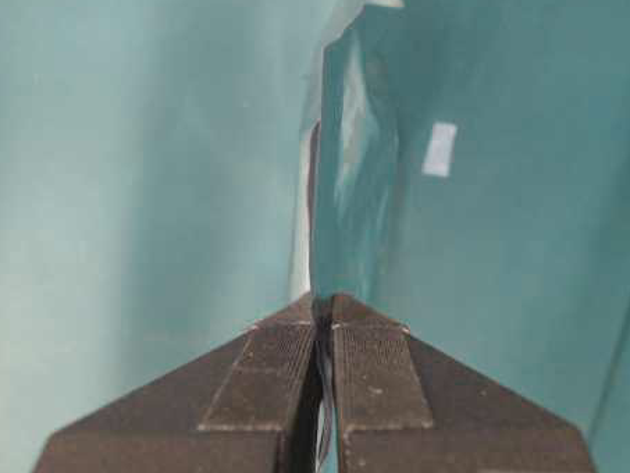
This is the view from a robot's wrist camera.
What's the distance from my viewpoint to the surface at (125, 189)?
around 0.316 meters
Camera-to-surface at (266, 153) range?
around 0.316 meters
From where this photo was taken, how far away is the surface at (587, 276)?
around 0.343 meters
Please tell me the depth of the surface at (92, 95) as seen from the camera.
around 0.304 meters
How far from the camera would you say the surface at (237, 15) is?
around 0.298 meters
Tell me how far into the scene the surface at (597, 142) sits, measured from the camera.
around 0.324 meters
